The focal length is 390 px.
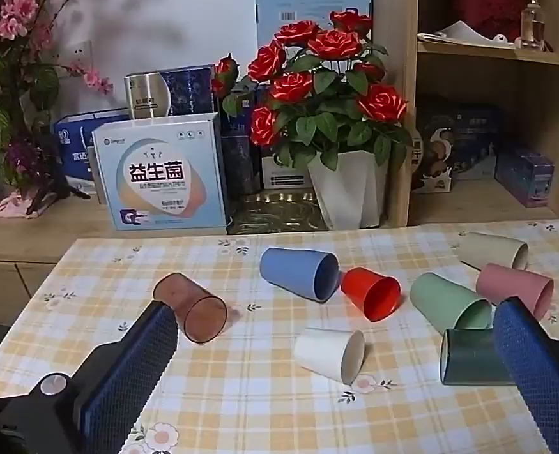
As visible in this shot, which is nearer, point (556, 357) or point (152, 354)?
point (556, 357)

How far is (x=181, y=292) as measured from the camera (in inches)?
19.93

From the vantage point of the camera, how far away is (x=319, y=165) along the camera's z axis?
27.97 inches

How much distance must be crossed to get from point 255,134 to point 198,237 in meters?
0.24

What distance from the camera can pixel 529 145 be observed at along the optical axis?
86.0 cm

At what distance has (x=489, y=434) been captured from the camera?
1.099 ft

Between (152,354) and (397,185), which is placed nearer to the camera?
(152,354)

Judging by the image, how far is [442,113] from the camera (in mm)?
832

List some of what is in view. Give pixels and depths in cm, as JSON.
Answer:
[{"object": "checked table", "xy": [271, 453], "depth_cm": 35.9}]

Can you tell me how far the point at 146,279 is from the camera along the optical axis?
64.6cm

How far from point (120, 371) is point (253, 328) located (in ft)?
1.52

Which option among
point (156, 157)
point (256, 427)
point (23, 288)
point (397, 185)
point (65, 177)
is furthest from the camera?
point (65, 177)

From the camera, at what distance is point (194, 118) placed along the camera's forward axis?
762 mm

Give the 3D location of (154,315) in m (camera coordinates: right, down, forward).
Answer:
(-0.034, 0.024, 0.101)

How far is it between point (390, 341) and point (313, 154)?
1.114ft

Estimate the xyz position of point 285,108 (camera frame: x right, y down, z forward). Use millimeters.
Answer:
(8, -192, 620)

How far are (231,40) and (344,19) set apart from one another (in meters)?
0.42

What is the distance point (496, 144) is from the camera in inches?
36.31
